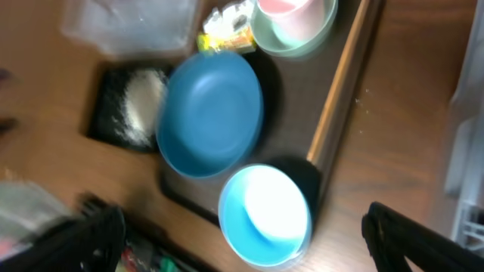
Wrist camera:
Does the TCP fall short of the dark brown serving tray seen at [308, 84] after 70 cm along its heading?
No
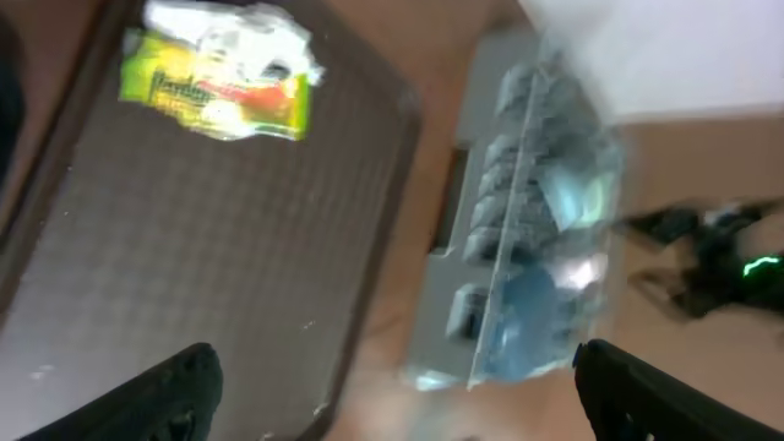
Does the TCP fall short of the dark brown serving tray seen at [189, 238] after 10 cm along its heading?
Yes
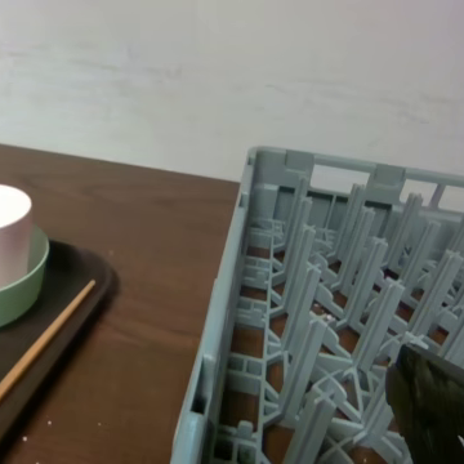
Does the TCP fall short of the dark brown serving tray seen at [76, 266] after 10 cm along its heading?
Yes
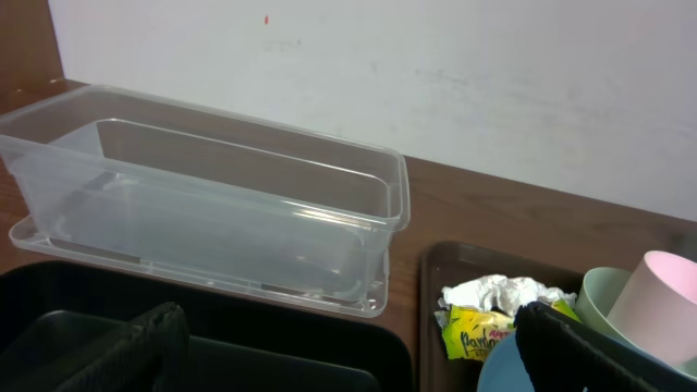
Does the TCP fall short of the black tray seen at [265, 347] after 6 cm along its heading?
Yes
